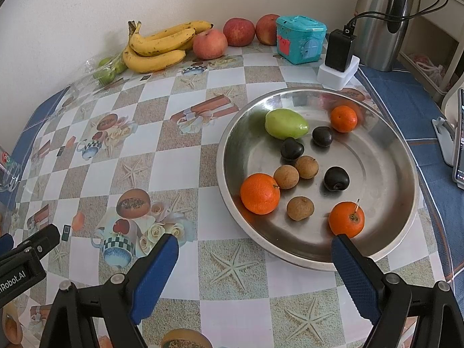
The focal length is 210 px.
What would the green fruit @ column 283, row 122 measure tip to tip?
5.2 cm

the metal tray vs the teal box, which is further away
The teal box

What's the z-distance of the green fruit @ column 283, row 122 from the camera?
23.1 cm

